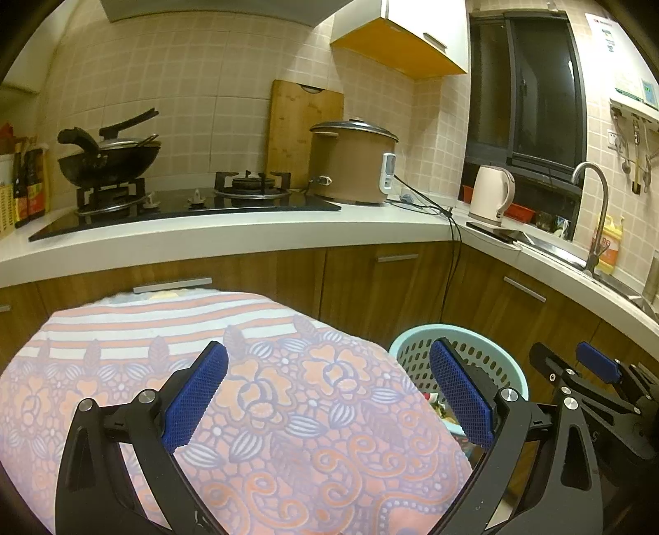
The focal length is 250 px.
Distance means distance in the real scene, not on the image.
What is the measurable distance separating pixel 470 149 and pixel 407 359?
129.6 centimetres

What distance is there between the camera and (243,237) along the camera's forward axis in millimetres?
390

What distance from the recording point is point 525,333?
1.721 feet

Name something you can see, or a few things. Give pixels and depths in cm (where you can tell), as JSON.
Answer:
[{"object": "basket", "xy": [412, 350], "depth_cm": 46.4}, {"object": "floral cloth", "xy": [288, 391], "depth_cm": 23.7}, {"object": "wok", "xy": [106, 161]}]

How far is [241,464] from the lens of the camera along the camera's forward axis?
0.16 meters

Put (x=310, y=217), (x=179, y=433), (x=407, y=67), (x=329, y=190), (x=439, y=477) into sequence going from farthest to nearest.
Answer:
(x=407, y=67) → (x=329, y=190) → (x=310, y=217) → (x=439, y=477) → (x=179, y=433)

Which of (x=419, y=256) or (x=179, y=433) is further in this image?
(x=419, y=256)

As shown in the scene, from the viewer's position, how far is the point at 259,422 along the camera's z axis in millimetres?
199

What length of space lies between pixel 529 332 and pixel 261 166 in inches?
41.67

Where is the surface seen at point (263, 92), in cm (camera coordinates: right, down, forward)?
(-25.0, -68.7, 76.5)

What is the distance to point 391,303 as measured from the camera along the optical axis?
68.4 cm

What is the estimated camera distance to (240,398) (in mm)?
219

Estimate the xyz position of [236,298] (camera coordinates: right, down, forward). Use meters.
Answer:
(-0.140, 0.039, 0.363)

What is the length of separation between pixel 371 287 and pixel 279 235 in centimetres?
29.0

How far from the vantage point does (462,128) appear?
1066 millimetres

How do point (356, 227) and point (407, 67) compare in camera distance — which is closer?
point (356, 227)

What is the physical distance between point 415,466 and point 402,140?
1347 millimetres

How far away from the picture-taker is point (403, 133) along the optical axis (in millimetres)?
1144
